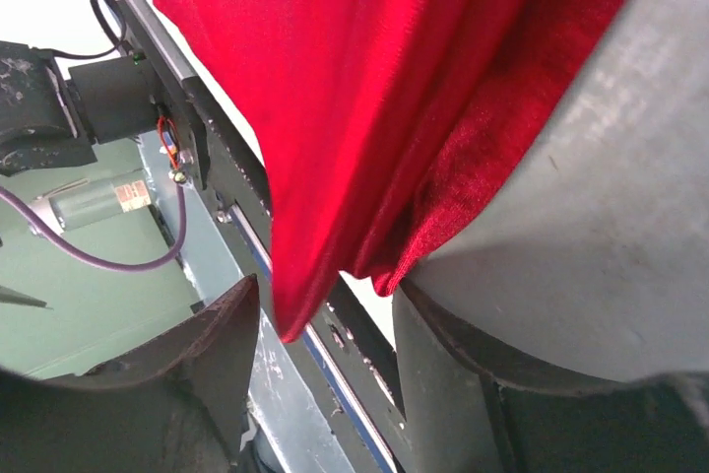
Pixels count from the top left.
Q: how far are the fingertips from the red cloth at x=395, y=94? No need to be exact.
A: About 8 centimetres.
